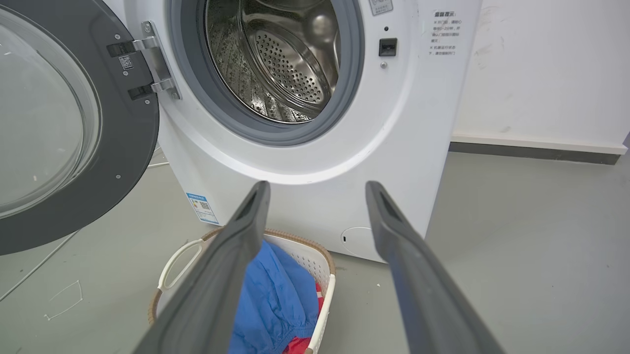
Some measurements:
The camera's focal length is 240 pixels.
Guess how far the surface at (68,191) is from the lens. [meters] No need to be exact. 0.40 meters, roughly.
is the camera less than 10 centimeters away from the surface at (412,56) No.
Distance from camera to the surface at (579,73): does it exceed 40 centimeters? Yes.
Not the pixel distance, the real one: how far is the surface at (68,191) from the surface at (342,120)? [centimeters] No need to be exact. About 48 centimeters apart.
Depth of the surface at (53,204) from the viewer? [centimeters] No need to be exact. Somewhere near 39 centimeters.
